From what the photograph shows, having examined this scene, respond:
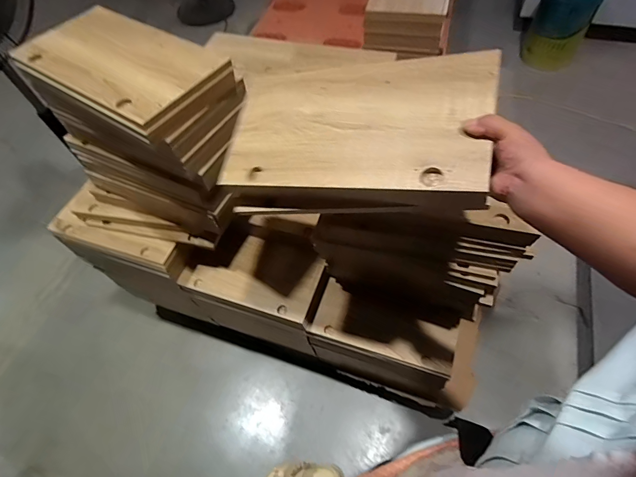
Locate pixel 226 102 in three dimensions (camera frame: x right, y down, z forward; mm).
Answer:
(-163, -243, 652)

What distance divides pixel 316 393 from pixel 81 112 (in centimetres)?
105.7

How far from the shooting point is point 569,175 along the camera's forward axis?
1.227ft

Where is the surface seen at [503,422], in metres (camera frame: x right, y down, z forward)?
(0.550, 0.545, 1.087)

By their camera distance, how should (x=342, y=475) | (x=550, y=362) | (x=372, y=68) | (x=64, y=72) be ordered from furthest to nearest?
1. (x=550, y=362)
2. (x=342, y=475)
3. (x=64, y=72)
4. (x=372, y=68)

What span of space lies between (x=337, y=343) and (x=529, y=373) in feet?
2.454

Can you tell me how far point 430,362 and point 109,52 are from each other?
0.902m

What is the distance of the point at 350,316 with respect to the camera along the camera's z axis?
3.344ft

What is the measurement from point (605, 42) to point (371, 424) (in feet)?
7.779

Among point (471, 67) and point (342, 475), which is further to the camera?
point (342, 475)

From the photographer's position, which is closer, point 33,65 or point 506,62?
point 33,65

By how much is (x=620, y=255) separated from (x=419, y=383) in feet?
2.693

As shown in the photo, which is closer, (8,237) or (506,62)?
(8,237)

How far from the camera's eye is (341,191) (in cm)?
47.3

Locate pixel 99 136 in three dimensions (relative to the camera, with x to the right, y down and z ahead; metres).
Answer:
(-0.425, -0.198, 0.711)

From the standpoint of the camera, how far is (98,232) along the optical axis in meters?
0.935

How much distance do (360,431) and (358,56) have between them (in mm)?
1264

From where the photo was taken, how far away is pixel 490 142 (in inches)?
16.31

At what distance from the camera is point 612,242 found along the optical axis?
344mm

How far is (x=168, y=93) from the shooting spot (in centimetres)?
57.0

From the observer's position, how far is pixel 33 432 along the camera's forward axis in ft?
4.048

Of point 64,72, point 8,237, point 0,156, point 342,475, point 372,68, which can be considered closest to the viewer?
point 372,68

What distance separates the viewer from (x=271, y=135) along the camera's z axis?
540 millimetres
